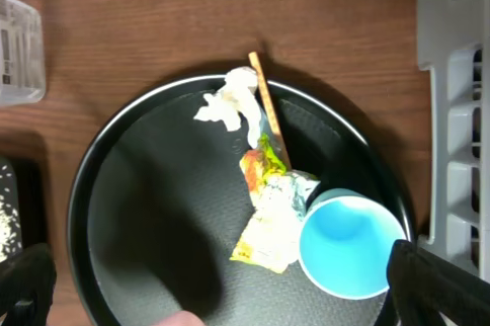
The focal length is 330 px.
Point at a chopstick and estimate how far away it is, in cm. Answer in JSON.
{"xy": [254, 58], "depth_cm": 30.0}
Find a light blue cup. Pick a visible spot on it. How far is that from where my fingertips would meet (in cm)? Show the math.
Where the fingertips would meet: pixel (220, 269), depth: about 9.5 cm
Light blue cup: pixel (352, 230), depth: about 30.8 cm
Forward = object depth - fingertip depth = 30.8 - 9.5 = 21.3 cm
Right of the fingertips: about 12.4 cm
Down from the fingertips: about 4.1 cm
Straight-line distance = sqrt(forward^2 + right^2 + down^2) = sqrt(21.3^2 + 12.4^2 + 4.1^2) = 25.0 cm
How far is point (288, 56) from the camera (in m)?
0.323
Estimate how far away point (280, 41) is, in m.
0.324
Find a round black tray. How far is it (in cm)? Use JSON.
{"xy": [161, 211], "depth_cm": 36.4}
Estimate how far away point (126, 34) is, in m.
0.363
